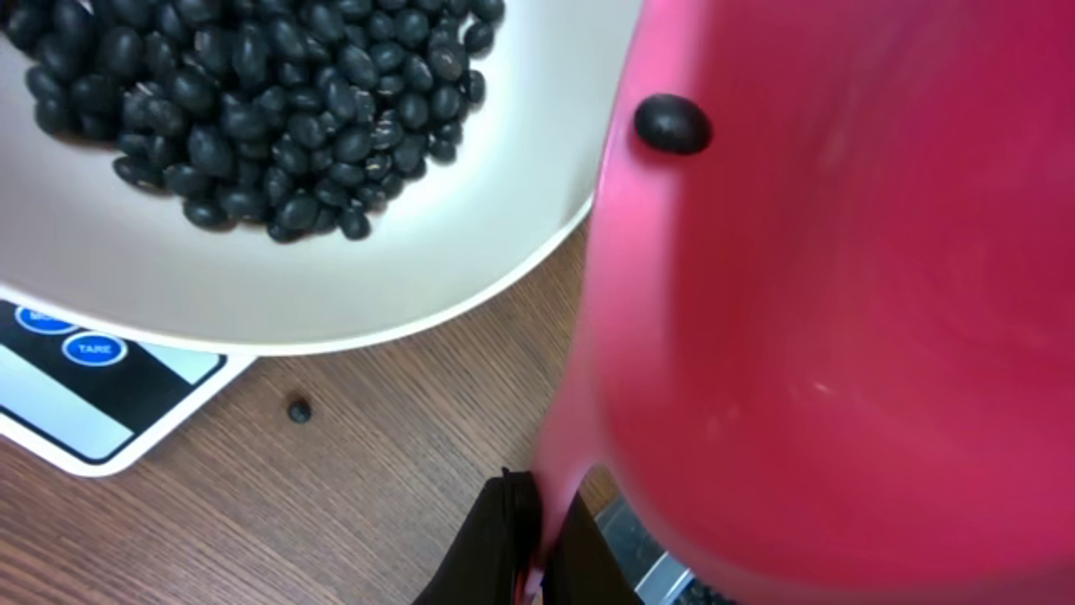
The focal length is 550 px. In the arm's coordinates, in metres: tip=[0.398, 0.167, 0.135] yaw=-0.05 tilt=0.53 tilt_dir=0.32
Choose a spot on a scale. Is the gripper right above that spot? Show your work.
Scale: pixel (103, 392)
Where the gripper would land: (361, 311)
Gap right in the image ≈ -0.083 m
Gap up in the image ≈ -0.012 m
Image right, in the arm's axes = (cos(yaw), sin(yaw)) = (cos(-0.05), sin(-0.05)) = (0.999, -0.050)
Image up, in the arm's axes = (-sin(yaw), cos(yaw)) = (0.050, 0.999)
Move = gap right × image right + gap up × image up = -0.083 × (0.999, -0.050) + (-0.012) × (0.050, 0.999) = (-0.084, -0.008) m
New position = tip + move = (0.398, 0.167) + (-0.084, -0.008) = (0.314, 0.159) m
Distance to move = √((-0.084)² + (-0.008)²) = 0.084 m
Lined up (within 0.02 m)? 0.084 ≥ 0.02, so no
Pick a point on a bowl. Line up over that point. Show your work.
Bowl: pixel (110, 263)
Where the gripper would land: (361, 311)
Gap right in the image ≈ -0.064 m
Gap up in the image ≈ 0.037 m
Image right, in the arm's axes = (cos(yaw), sin(yaw)) = (cos(-0.05), sin(-0.05)) = (0.999, -0.050)
Image up, in the arm's axes = (-sin(yaw), cos(yaw)) = (0.050, 0.999)
Move = gap right × image right + gap up × image up = -0.064 × (0.999, -0.050) + 0.037 × (0.050, 0.999) = (-0.062, 0.040) m
New position = tip + move = (0.398, 0.167) + (-0.062, 0.040) = (0.336, 0.207) m
Distance to move = √((-0.062)² + 0.040²) = 0.074 m
Lined up already (within 0.02 m)? 0.074 ≥ 0.02, so no
